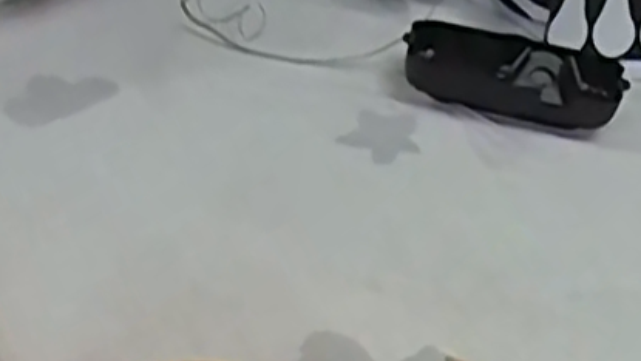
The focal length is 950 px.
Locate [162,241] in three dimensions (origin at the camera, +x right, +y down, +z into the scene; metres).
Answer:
(-0.069, 0.027, 0.409)

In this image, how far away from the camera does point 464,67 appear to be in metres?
0.514

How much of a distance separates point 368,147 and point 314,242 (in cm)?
7.2

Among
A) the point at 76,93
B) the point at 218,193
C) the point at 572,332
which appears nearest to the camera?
the point at 572,332

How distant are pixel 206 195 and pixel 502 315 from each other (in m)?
0.143

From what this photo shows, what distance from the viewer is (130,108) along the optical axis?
0.488 meters

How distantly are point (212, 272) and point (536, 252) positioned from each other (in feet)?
0.461

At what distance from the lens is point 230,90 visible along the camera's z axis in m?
0.495

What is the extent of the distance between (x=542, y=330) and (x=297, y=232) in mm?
111

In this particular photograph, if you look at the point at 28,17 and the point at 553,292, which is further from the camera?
the point at 28,17

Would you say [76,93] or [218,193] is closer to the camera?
[218,193]

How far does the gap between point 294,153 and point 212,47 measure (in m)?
0.096

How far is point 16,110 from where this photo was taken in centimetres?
46.0

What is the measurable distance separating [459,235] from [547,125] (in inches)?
4.08

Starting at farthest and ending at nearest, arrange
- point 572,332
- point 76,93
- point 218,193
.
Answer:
point 76,93, point 218,193, point 572,332

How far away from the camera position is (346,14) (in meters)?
0.573

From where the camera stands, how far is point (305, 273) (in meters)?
0.397

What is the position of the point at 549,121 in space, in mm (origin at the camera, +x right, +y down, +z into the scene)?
(117, -30, 492)

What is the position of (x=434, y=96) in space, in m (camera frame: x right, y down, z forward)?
(0.060, -0.044, 0.503)

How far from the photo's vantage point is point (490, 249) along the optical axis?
1.359 ft

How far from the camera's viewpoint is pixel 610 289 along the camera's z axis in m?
0.402

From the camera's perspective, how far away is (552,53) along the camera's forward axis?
20.34 inches
